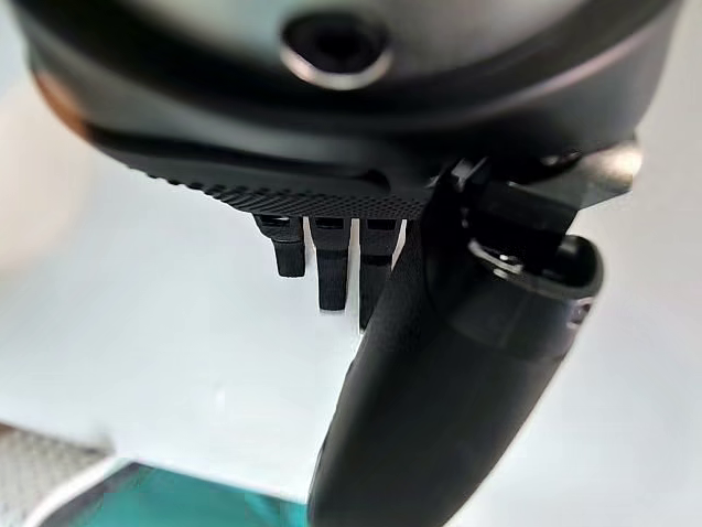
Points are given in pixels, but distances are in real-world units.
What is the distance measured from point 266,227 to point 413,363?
0.08 m

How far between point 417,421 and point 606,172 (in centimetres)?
5.9

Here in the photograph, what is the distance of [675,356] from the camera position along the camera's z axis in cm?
16.9

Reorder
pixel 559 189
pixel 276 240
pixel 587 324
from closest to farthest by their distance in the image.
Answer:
pixel 559 189, pixel 276 240, pixel 587 324

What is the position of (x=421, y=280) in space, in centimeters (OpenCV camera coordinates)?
(1.3, 0.3, 6.1)

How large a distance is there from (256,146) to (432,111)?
0.03m

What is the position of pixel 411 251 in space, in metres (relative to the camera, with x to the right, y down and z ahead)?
(0.012, -0.002, 0.065)

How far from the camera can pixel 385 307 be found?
7.0 cm

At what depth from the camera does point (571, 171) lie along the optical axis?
0.183 ft

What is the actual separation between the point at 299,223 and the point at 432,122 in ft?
0.25

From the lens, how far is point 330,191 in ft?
0.25

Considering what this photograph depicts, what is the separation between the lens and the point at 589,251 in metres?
0.06

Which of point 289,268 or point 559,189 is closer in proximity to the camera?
point 559,189

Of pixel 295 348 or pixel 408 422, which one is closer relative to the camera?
pixel 408 422

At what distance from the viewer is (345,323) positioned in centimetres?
19.2

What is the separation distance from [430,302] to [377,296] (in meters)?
0.10

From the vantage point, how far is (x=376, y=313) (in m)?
0.07

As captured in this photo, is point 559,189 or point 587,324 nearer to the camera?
point 559,189

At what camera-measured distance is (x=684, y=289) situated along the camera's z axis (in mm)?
165

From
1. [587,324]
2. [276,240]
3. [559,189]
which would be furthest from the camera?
[587,324]

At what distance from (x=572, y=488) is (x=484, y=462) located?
6.98 inches

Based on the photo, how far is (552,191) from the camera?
0.181 feet

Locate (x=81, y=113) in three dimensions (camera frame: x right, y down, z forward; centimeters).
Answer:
(-5.0, -2.8, 6.5)
